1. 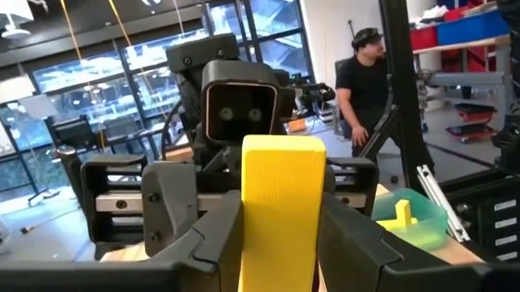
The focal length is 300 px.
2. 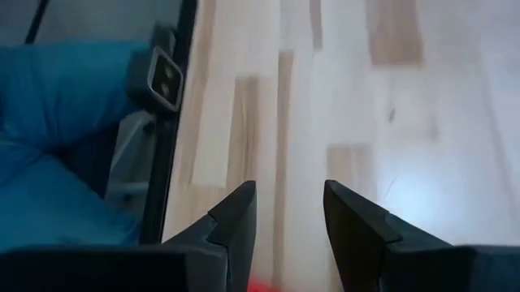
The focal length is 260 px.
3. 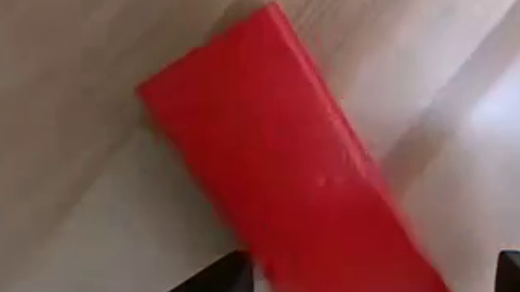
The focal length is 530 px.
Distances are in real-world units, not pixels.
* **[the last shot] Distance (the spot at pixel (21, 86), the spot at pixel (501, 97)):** 0.1 m
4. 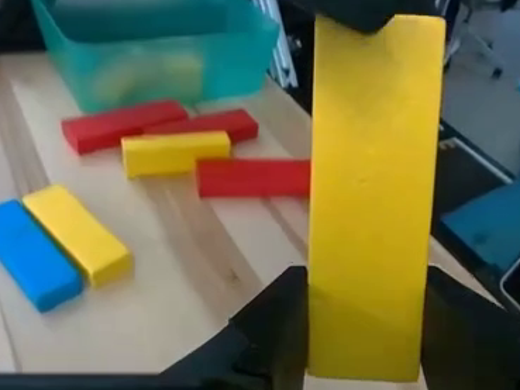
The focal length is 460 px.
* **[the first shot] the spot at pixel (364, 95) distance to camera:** 2.2 m
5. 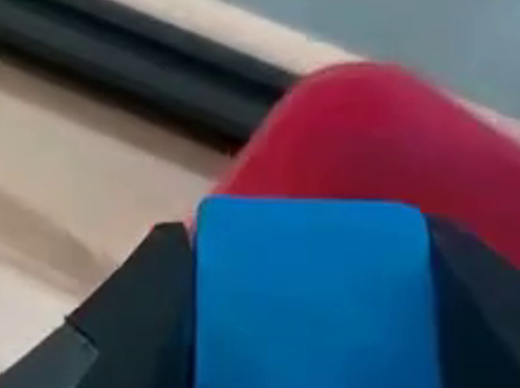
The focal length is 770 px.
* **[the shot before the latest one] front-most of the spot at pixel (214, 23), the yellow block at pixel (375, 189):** the yellow block at pixel (375, 189)
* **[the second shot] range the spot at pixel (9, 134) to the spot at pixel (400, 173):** 0.7 m
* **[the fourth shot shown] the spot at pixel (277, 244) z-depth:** 0.3 m
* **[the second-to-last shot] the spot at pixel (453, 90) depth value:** 2.3 m
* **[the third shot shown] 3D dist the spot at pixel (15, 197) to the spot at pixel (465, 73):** 0.1 m
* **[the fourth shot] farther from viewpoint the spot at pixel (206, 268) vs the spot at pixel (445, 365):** the spot at pixel (206, 268)
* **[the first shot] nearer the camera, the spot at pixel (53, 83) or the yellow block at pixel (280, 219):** the yellow block at pixel (280, 219)
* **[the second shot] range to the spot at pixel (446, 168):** 0.2 m
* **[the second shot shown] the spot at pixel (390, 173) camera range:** 0.2 m
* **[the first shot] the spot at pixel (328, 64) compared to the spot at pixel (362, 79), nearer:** the spot at pixel (362, 79)
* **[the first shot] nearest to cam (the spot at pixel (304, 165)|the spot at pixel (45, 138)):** the spot at pixel (304, 165)
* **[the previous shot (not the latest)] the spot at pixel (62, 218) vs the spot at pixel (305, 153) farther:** the spot at pixel (305, 153)
